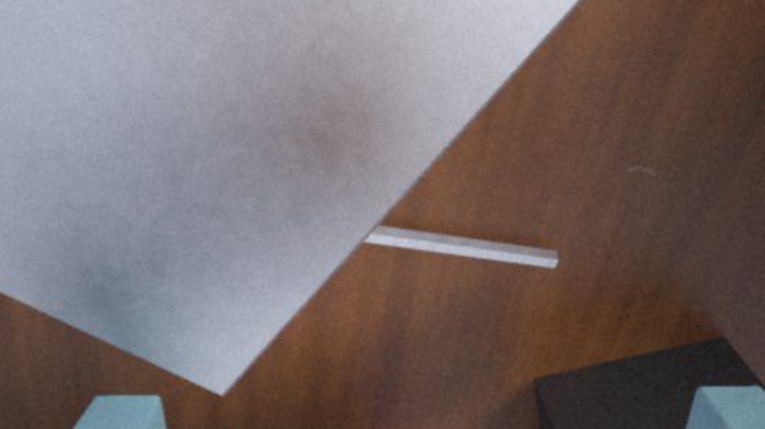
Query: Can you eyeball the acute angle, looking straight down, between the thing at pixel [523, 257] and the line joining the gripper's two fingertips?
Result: About 13°
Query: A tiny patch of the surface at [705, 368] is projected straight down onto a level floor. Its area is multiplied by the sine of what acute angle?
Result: About 0°
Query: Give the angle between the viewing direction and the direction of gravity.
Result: About 31°
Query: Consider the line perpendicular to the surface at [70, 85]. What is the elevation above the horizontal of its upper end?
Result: About 90°
